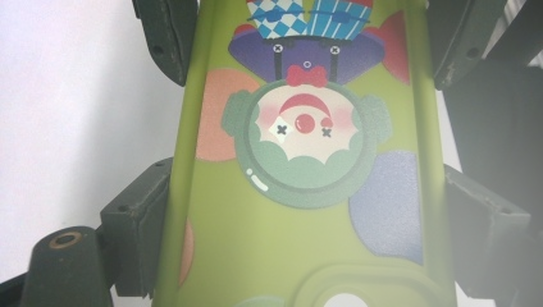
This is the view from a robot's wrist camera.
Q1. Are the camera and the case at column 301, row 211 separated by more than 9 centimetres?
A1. No

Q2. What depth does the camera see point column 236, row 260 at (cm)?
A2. Roughly 6.1 centimetres

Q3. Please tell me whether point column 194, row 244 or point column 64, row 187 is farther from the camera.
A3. Point column 64, row 187

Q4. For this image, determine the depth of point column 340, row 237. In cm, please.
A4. Roughly 6.0 centimetres

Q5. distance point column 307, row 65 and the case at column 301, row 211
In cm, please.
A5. Roughly 4.1 centimetres

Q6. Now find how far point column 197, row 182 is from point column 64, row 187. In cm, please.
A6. Roughly 15.5 centimetres

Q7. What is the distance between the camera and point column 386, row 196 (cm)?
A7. Roughly 6.3 centimetres

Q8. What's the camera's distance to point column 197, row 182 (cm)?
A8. Roughly 6.6 centimetres

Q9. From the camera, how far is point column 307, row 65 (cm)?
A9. Roughly 7.7 centimetres

